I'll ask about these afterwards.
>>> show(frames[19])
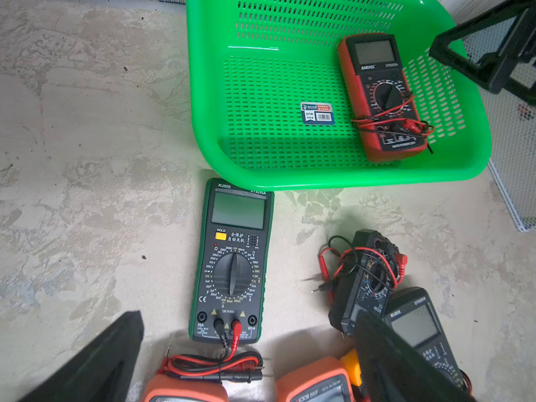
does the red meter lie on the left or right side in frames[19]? right
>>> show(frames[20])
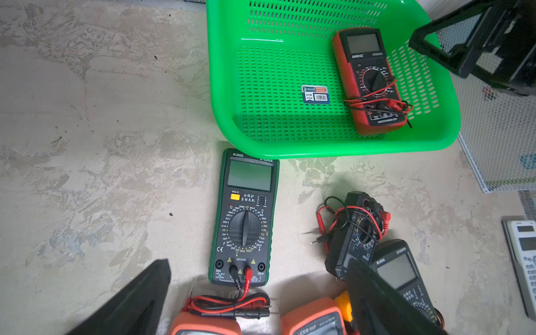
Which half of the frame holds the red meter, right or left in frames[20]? right
